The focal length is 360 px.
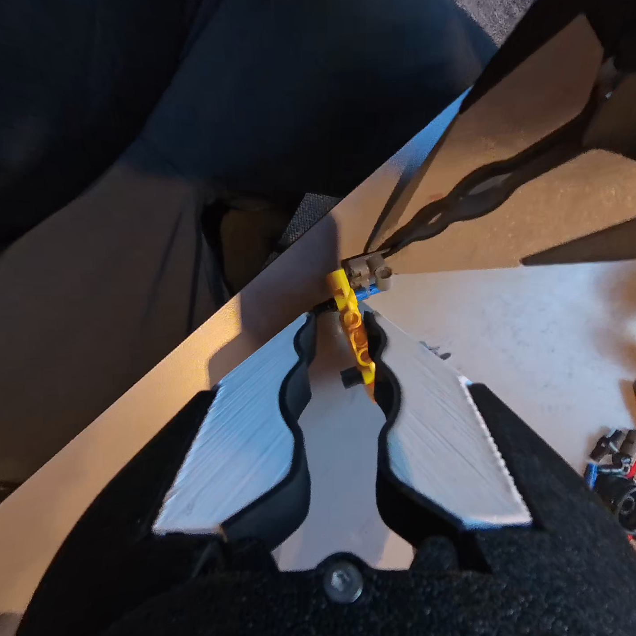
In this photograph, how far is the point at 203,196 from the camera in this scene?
0.29 meters

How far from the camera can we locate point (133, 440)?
17.0 cm

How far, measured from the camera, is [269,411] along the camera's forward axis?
0.09 meters

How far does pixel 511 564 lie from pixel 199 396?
77 mm

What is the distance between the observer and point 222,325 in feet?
0.57

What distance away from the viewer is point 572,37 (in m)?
0.11

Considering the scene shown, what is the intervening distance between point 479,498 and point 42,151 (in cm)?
25.7

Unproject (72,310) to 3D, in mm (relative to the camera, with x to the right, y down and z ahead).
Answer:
(-161, -1, 253)

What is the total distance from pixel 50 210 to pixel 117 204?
0.123 ft

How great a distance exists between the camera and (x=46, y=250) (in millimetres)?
245

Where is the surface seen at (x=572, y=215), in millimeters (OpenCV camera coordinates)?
(85, -33, 117)

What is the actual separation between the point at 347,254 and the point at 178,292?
155mm

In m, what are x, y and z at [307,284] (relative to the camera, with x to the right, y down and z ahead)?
(-0.004, -0.014, 0.179)

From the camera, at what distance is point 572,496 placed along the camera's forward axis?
0.06 m

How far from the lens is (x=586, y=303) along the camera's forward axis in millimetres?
200

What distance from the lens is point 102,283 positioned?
0.842ft

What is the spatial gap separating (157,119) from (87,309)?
13.3cm
